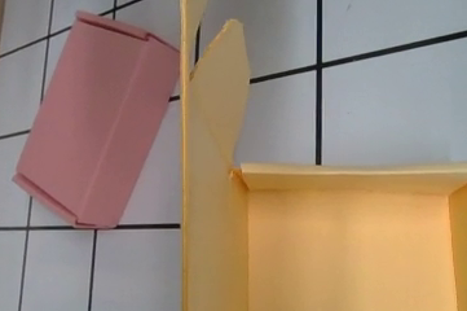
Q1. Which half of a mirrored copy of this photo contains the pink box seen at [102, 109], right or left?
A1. right

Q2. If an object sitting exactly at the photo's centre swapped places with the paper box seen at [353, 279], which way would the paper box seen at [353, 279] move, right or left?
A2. left

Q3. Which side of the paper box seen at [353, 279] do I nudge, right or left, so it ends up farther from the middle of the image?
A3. left

